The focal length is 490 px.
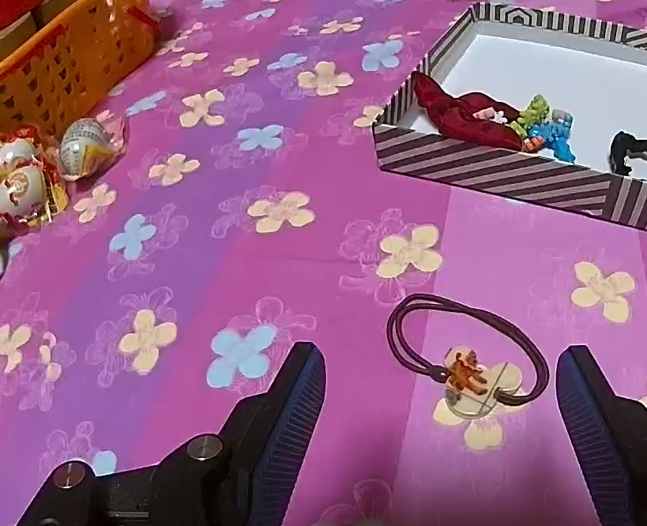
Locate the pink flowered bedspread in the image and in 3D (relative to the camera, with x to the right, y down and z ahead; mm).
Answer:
(254, 164), at (-51, -70, 348)

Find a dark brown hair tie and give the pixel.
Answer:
(464, 347)

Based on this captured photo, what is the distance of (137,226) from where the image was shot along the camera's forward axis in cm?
33.2

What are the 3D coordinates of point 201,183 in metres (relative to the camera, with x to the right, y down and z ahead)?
(-0.090, -0.056, 0.346)

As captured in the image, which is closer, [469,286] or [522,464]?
[522,464]

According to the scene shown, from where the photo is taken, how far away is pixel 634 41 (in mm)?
336

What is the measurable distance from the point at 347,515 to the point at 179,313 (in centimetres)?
14.7

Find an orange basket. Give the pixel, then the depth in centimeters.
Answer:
(50, 62), 39.8 centimeters

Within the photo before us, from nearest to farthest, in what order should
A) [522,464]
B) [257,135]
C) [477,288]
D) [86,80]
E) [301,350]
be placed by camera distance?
[301,350]
[522,464]
[477,288]
[257,135]
[86,80]

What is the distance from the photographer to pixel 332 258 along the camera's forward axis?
274 mm

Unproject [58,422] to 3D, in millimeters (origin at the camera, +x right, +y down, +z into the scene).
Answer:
(-157, 90, 241)

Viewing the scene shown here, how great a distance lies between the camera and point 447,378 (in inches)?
8.23

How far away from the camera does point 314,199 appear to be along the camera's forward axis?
12.19 inches

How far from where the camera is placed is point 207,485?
0.076 m

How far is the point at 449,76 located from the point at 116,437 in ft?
1.166

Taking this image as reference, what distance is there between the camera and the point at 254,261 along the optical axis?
0.286m

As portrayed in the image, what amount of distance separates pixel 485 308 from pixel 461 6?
16.18 inches

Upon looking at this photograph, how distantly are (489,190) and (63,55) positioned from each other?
431mm

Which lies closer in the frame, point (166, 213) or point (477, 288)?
point (477, 288)

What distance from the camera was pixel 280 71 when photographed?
1.319 ft
